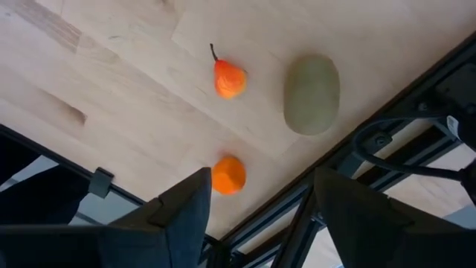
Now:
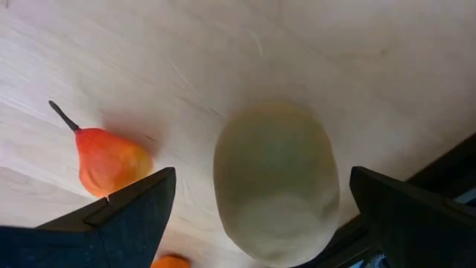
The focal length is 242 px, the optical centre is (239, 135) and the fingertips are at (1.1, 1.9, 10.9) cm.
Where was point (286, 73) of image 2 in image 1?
[322, 41]
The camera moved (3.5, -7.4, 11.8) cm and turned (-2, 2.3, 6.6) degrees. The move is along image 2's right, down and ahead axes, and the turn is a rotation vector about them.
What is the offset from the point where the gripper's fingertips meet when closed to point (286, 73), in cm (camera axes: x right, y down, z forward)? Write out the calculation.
Same point in image 1: (322, 41)
Lens distortion: small
Without the rotation = (322, 41) rotated by (2, -2.3, -6.6) degrees = (301, 24)
Shift in y = 24 − 73 = -49 px
Pixels from centre = 24 − 135 = -111 px
Depth = (focal length × move down − pixels from centre × move ahead) / shift = (242 × (-7.4) − (-111) × 11.8) / (-49) = (-1790.8 − (-1309.8)) / (-49) = -481 / (-49) = 9.8 cm
Right of the camera = (x − centre x) × depth / focal length = (286 − 239) × 9.8 / 242 = 1.9 cm
Down from the camera = (y − centre y) × depth / focal length = (73 − 135) × 9.8 / 242 = -2.5 cm
Offset = (right, down, depth) − fingertips = (1.9, -2.5, 9.8) − (1.1, 1.9, 10.9) = (0.8, -4.4, -1.1) cm
Between the fingers? no
